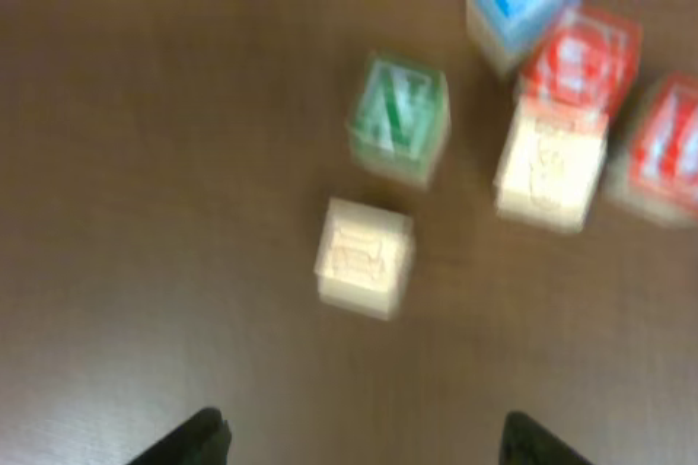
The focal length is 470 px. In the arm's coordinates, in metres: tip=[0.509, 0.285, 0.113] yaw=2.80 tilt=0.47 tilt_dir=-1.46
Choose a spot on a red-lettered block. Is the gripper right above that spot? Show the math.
Red-lettered block: at (676, 165)
Going straight down, the gripper lands at: (418, 336)
Gap right in the picture ~ 0.092 m
Gap up in the picture ~ 0.069 m
Picture right, in the arm's axes = (cos(yaw), sin(yaw)) = (cos(2.80), sin(2.80)) = (-0.942, 0.335)
Picture up, in the arm's axes = (-sin(yaw), cos(yaw)) = (-0.335, -0.942)
Move = gap right * picture right + gap up * picture up = 0.092 * (-0.942, 0.335) + 0.069 * (-0.335, -0.942) = (-0.110, -0.034) m
New position = tip + move = (0.509, 0.285) + (-0.110, -0.034) = (0.399, 0.251) m
Distance to move = sqrt((-0.110)**2 + (-0.034)**2) = 0.115 m
Lined up (within 0.02 m)? 0.115 >= 0.02, so no
